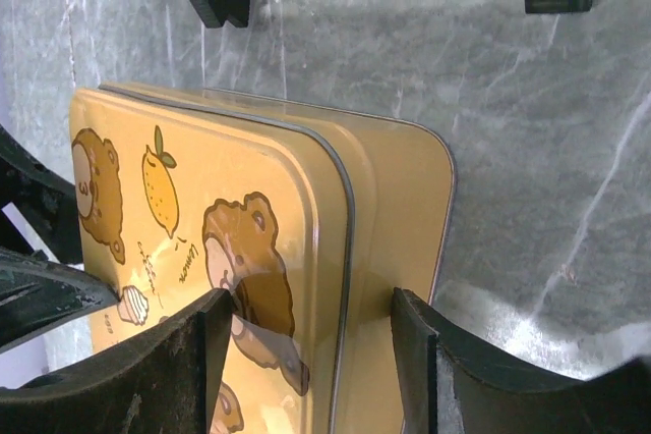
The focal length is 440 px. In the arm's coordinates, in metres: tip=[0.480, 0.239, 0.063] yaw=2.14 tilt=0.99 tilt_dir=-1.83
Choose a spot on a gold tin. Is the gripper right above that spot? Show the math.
Gold tin: pixel (274, 199)
Going straight down, the gripper lands at: (311, 297)
Error right in the picture ≈ 0.011 m, ignoring height (the point only appears left of the landing spot because of the viewpoint)
Error up in the picture ≈ 0.036 m
Picture right, in the arm's axes = (cos(yaw), sin(yaw)) = (cos(2.14), sin(2.14)) = (-0.539, 0.842)
Picture up, in the arm's axes = (-sin(yaw), cos(yaw)) = (-0.842, -0.539)
Move = error right · picture right + error up · picture up = 0.011 · (-0.539, 0.842) + 0.036 · (-0.842, -0.539) = (-0.036, -0.010) m
Target = tip + move = (0.480, 0.239) + (-0.036, -0.010) = (0.444, 0.229) m
Distance to move = √((-0.036)² + (-0.010)²) = 0.037 m
Lined up (within 0.02 m)? 0.037 ≥ 0.02, so no
